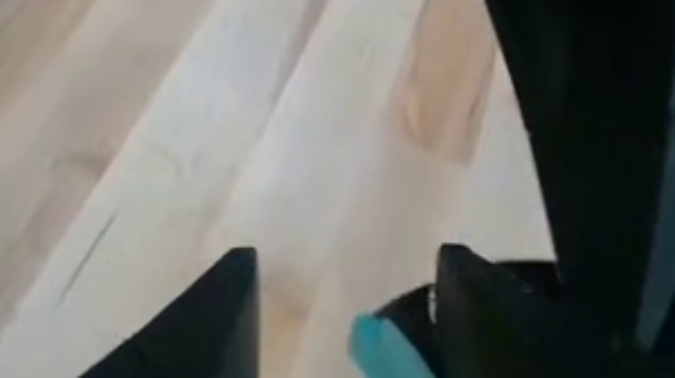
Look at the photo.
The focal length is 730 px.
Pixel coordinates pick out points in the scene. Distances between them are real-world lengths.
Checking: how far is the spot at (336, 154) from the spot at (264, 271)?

about 2.5 inches

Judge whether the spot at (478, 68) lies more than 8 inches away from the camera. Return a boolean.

true

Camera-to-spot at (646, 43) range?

about 3.9 inches

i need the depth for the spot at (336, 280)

about 10.7 inches

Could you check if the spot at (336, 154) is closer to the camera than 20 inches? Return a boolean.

true

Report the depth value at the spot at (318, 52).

about 13.1 inches

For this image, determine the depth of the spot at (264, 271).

about 10.5 inches

